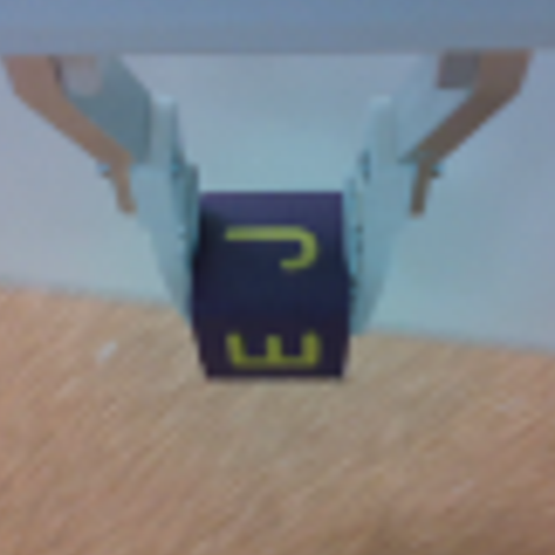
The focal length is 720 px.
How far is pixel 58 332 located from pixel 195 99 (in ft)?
0.495

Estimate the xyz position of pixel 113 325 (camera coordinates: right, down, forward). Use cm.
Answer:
(-9.3, 2.7, 40.8)

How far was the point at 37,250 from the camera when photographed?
0.432 m

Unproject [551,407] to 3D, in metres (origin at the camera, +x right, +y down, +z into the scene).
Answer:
(0.137, 0.065, 0.360)

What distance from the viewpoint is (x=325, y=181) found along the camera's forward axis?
1.302ft

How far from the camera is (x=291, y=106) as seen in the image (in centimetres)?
38.9

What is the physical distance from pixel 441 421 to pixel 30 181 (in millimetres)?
266

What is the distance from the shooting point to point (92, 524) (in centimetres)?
32.9

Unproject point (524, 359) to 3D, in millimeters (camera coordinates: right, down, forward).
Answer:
(130, 44, 380)

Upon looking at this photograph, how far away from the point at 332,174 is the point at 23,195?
180 millimetres

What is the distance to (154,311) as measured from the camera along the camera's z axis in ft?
1.352

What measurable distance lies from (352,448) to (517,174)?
0.526ft

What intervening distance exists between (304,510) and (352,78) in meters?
0.218

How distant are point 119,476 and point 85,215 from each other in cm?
15.5

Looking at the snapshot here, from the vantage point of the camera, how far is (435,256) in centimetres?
38.3

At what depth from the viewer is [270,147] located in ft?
1.303

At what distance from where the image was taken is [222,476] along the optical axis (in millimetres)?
343

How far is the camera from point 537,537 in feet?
1.041
